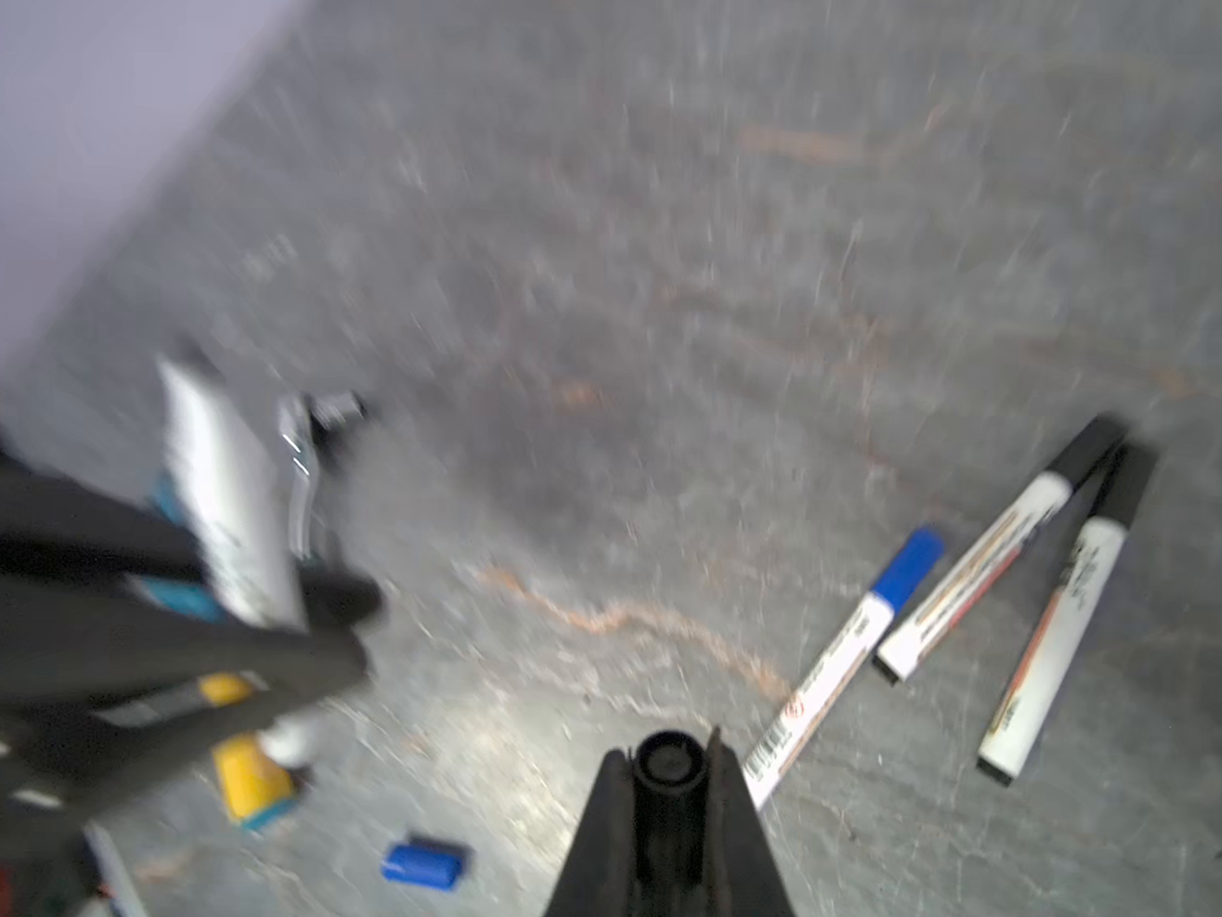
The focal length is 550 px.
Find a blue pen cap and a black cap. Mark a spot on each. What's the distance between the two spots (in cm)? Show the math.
Blue pen cap: at (923, 550), depth: about 22.8 cm
Black cap: at (1107, 432), depth: about 22.3 cm
Gap in the image plane: about 8.6 cm
Depth gap = 22.8 - 22.3 = 0.5 cm
Straight-line distance = sqrt(gap in the image plane^2 + depth gap^2) = sqrt(8.6^2 + 0.5^2) = 8.6 cm
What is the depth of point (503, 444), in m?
0.301
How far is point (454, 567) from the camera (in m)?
0.290
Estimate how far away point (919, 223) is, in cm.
27.3
